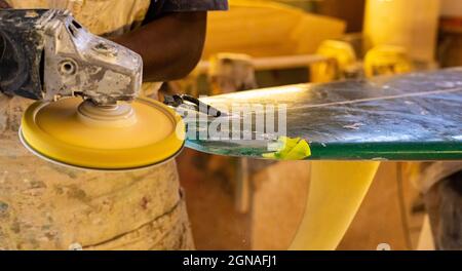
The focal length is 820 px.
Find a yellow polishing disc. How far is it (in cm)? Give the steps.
Position in the image: (104, 132)
Opposite edges: (22, 130), (184, 137)
Apparent span = √((184 − 22)² + (137 − 130)²) = 162 px
True span ≈ 19.8 cm
Depth = focal length × true span ÷ apparent span = 820 × 19.8 ÷ 162 = 100.2 cm
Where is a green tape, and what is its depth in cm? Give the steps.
Position in the image: (290, 149)
Opposite edges: (263, 154), (309, 147)
Apparent span = √((309 − 263)² + (154 − 147)²) = 47 px
True span ≈ 6.1 cm
Depth = focal length × true span ÷ apparent span = 820 × 6.1 ÷ 47 = 106.4 cm
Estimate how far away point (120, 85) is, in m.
0.96
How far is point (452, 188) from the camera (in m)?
1.49
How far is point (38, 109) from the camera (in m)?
1.02
